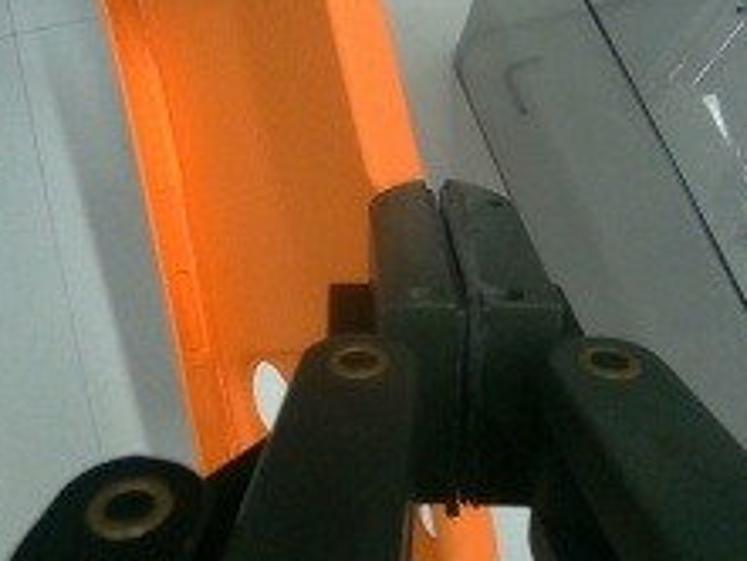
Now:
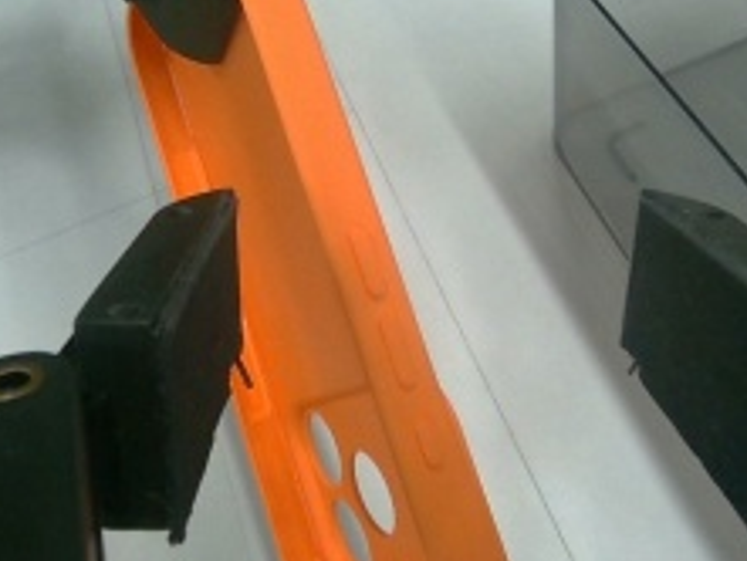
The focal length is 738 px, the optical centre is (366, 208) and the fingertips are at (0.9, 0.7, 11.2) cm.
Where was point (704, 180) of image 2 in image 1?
[599, 123]
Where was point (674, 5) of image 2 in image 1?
out of view
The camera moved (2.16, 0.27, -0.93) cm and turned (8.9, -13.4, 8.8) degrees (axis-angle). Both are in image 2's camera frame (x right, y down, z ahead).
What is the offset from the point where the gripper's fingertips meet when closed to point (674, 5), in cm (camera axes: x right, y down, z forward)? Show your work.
Match in image 1: out of view, so can't triangulate
Depth by eye ~ 26.3 cm
Right of the camera = (x - centre x) * depth / focal length = (674 - 366) * 26.3 / 738 = 11.0 cm
Down from the camera = (y - centre y) * depth / focal length = (5 - 208) * 26.3 / 738 = -7.2 cm
From the fingertips = (right, down, depth) - fingertips = (11.0, -7.2, 26.3) - (0.9, 0.7, 11.2) = (10.1, -7.9, 15.1) cm
If I closed now, would that point be between the fingertips? no
